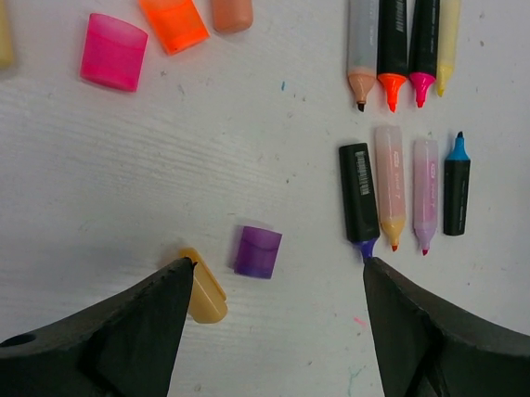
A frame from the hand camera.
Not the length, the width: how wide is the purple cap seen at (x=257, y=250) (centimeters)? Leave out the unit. 2.5
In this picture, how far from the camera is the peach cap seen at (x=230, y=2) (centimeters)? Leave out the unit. 20.1
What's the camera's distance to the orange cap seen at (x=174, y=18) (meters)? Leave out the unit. 0.188
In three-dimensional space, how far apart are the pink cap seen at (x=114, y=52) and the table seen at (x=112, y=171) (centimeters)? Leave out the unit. 5.9
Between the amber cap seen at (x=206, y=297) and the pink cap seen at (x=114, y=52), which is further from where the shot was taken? amber cap
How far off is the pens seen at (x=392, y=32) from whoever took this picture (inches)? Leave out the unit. 10.9
